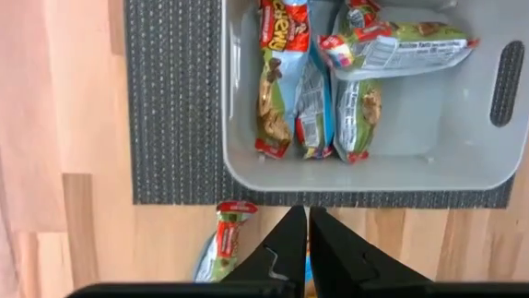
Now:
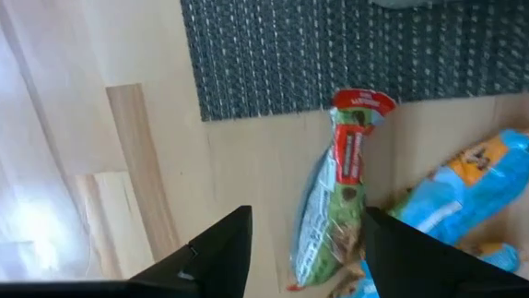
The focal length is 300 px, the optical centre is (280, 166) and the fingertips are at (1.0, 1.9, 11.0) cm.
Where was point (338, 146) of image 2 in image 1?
[219, 234]
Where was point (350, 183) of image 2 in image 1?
[225, 256]
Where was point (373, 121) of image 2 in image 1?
[243, 219]
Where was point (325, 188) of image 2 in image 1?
[211, 257]
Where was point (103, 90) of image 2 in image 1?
[59, 175]
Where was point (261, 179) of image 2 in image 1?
[170, 245]
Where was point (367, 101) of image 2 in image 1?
[240, 207]
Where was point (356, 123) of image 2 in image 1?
[230, 221]
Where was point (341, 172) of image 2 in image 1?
[220, 249]
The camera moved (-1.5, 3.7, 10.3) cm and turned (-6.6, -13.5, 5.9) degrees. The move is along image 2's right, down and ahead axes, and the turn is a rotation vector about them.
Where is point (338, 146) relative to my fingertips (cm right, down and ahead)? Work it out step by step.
In image 1: (219, 234)
Lens distortion: small
Without the rotation = (219, 234) rotated by (6.6, 13.5, -5.9) degrees = (296, 200)
Disparity in y = 200 - 146 = 54 px
Pixels from centre = 200 - 166 = 34 px
Depth = (focal length · move down - pixels from centre · move ahead) / disparity = (300 · 3.7 - 34 · 10.3) / 54 = (1110 - 350.2) / 54 = 759.8 / 54 = 14.1 cm
Right of the camera = (x - centre x) · depth / focal length = (338 - 280) · 14.1 / 300 = 2.7 cm
Down from the camera = (y - centre y) · depth / focal length = (146 - 166) · 14.1 / 300 = -0.9 cm
Offset = (right, down, depth) - fingertips = (2.7, -0.9, 14.1) - (1.0, 1.9, 11.0) = (1.7, -2.8, 3.1) cm
Would the fingertips close on that exact spot? no
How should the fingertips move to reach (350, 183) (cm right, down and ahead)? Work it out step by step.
In image 1: (225, 256)
Lens distortion: small
Without the rotation = (225, 256) rotated by (6.6, 13.5, -5.9) degrees = (304, 220)
Disparity in x = 304 - 350 = -46 px
Pixels from centre = 304 - 280 = 24 px
Depth = (focal length · move right - pixels from centre · move ahead) / disparity = (300 · (-1.5) - 24 · 10.3) / (-46) = (-450 - 247.2) / (-46) = -697.2 / (-46) = 15.2 cm
Right of the camera = (x - centre x) · depth / focal length = (350 - 280) · 15.2 / 300 = 3.5 cm
Down from the camera = (y - centre y) · depth / focal length = (183 - 166) · 15.2 / 300 = 0.9 cm
Offset = (right, down, depth) - fingertips = (3.5, 0.9, 15.2) - (1.0, 1.9, 11.0) = (2.5, -1.0, 4.2) cm
Would the fingertips close on that exact spot? no
